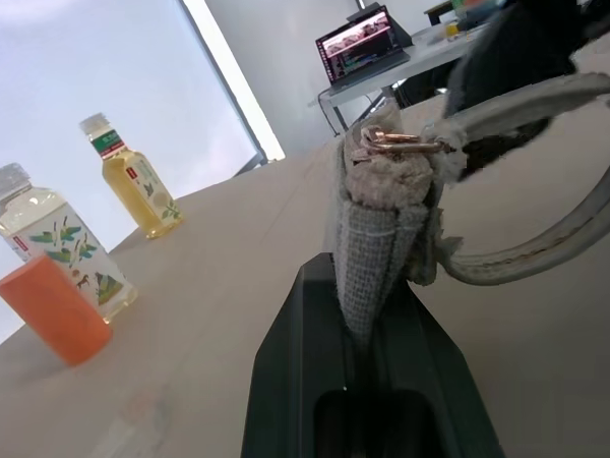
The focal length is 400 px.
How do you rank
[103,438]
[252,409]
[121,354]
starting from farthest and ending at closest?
[121,354] → [103,438] → [252,409]

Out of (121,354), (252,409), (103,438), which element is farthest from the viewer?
(121,354)

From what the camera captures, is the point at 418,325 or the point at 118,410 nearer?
the point at 418,325

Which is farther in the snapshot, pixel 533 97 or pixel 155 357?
pixel 155 357

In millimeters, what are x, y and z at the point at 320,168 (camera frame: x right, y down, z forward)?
(22, -83, 554)

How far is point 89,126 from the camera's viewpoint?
0.57 meters

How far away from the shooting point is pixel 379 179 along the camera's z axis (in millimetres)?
63

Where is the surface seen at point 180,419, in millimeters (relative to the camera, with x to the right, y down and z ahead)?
(-74, 113, 235)

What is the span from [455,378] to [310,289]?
2.8 centimetres

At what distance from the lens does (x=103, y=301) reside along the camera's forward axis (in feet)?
1.39

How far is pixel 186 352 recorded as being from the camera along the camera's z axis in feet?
0.98

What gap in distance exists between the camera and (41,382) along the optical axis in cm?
37.8

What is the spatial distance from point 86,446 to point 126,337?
0.13 metres

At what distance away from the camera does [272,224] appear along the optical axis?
45.3 centimetres

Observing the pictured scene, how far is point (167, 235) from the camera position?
0.63 m

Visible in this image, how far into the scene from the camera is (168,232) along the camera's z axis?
642 millimetres

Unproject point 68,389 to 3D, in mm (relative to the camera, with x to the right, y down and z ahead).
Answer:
(-203, 138, 339)

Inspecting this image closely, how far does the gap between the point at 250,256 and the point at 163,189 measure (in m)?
0.31

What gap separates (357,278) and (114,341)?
1.251 feet

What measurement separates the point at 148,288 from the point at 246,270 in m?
0.15

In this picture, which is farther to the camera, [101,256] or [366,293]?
[101,256]

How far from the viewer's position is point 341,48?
1.59 m

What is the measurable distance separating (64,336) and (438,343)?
40.3cm
